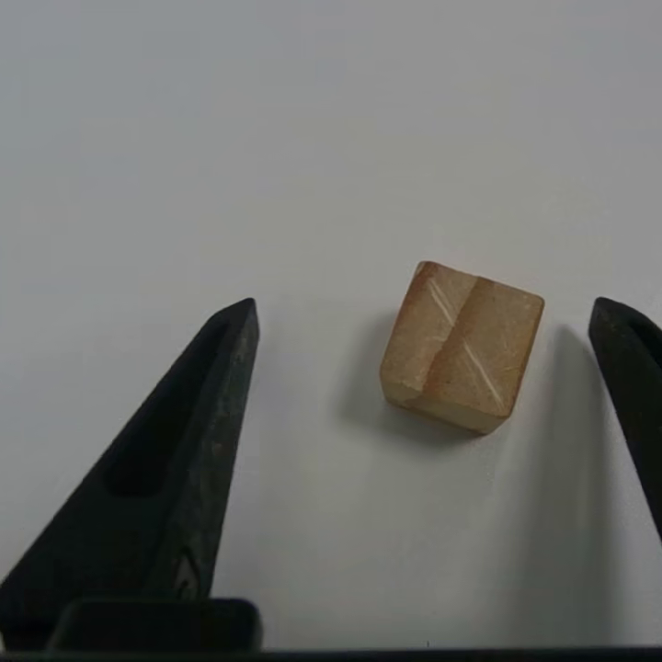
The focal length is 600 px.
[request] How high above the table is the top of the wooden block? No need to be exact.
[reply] about 27 mm
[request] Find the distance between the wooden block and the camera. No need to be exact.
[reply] about 113 mm
